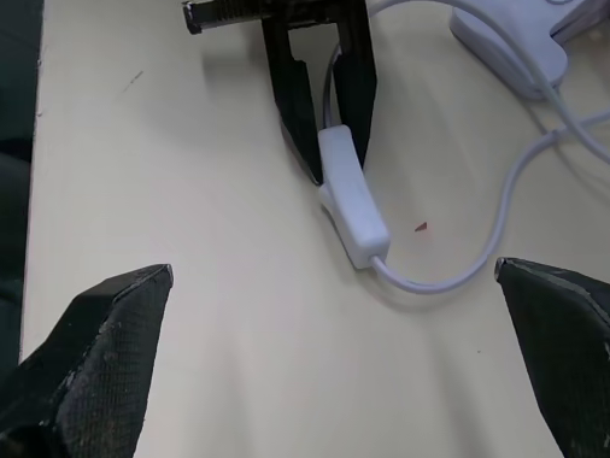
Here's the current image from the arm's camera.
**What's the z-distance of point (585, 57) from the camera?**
The camera is 26.5 centimeters from point (585, 57).

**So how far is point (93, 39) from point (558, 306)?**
About 24.3 centimeters.

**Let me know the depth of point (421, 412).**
Looks like 18.3 centimeters.

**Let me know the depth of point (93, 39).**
It's 23.7 centimeters away.

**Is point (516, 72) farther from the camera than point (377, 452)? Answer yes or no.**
yes

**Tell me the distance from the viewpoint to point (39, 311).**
Approximately 18.3 centimeters.

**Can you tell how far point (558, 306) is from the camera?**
Approximately 8.2 centimeters.

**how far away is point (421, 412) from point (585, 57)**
Somewhere around 21.4 centimeters.

